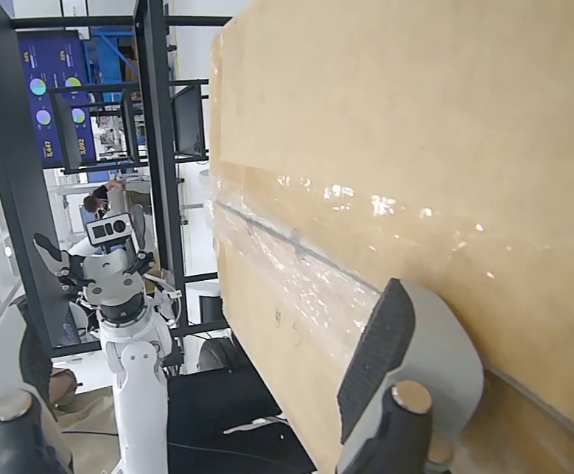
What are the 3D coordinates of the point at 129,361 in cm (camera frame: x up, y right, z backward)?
(-18.0, -21.9, -46.2)

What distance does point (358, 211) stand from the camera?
131 mm

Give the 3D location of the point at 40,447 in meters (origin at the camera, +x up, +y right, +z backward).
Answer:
(-0.041, -0.047, -0.058)

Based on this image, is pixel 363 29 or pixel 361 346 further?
pixel 363 29

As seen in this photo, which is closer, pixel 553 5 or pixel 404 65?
pixel 553 5

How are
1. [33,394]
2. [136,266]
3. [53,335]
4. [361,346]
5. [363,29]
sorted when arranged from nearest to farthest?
[33,394], [361,346], [363,29], [136,266], [53,335]

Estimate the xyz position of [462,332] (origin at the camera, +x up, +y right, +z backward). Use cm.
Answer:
(-2.3, 4.0, -8.6)

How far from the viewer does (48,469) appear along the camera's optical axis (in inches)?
2.14

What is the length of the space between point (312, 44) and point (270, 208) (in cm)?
8.3

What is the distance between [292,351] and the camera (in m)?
0.197

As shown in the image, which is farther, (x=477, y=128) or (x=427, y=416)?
(x=477, y=128)

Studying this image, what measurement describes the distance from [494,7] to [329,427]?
6.69 inches

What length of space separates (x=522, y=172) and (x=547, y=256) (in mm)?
19

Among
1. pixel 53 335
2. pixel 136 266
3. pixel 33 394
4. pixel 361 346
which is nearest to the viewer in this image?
pixel 33 394

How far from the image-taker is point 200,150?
168.6 centimetres

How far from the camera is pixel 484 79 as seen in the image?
9.0 cm

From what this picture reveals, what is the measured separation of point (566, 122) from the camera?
0.247 feet

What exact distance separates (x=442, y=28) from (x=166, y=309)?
0.477 meters

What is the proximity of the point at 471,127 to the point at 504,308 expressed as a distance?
0.145ft

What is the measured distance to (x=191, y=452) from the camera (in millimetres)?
794

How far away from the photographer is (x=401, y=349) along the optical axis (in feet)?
0.267

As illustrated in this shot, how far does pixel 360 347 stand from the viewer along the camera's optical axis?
0.305 ft

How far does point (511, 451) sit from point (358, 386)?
0.042 m
